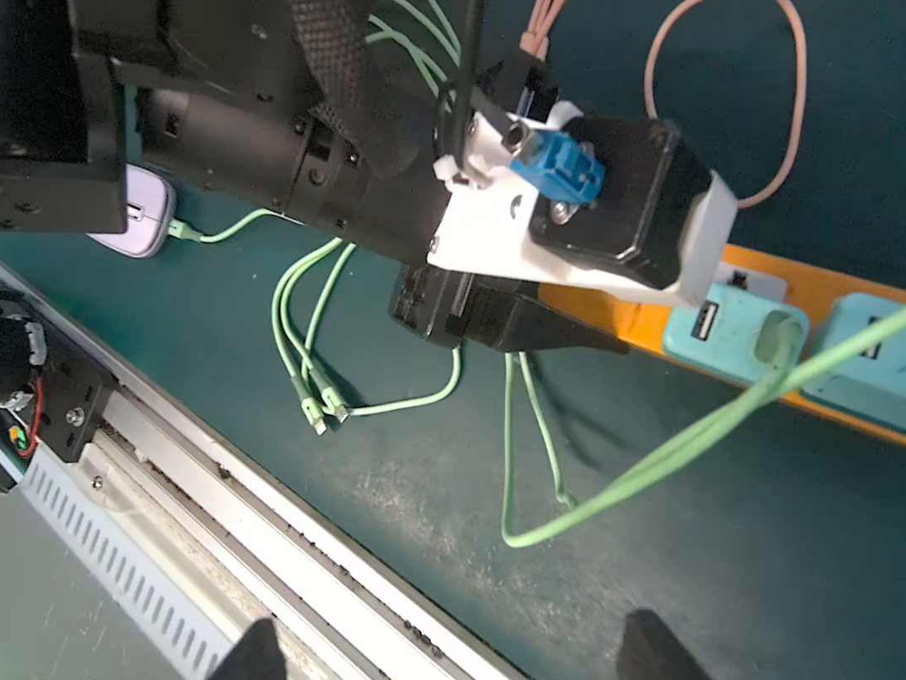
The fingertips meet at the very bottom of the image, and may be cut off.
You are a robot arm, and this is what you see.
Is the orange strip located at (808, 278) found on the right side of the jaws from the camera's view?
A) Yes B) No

A) Yes

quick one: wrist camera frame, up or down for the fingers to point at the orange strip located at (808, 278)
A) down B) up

B) up

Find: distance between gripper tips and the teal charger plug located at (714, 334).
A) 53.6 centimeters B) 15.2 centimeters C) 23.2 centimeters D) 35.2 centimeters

B) 15.2 centimeters

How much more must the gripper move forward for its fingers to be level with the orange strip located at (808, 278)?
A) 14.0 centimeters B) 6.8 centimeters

A) 14.0 centimeters

